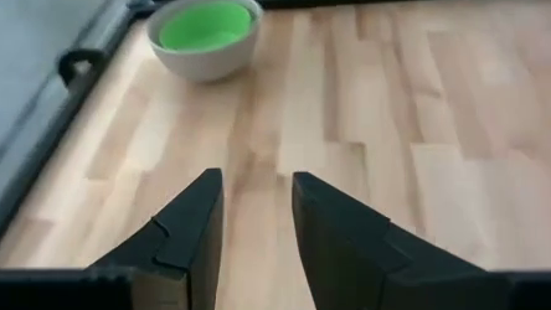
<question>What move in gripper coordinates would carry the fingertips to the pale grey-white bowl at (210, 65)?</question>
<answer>left 0.9 in, then down 2.0 in, then forward 14.8 in</answer>
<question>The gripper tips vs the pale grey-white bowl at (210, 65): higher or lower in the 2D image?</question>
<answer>lower</answer>
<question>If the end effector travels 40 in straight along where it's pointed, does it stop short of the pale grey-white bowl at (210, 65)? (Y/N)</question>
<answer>N</answer>
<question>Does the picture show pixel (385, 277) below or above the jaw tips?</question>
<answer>below</answer>
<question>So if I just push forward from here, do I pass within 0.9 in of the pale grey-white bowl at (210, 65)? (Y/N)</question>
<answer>N</answer>
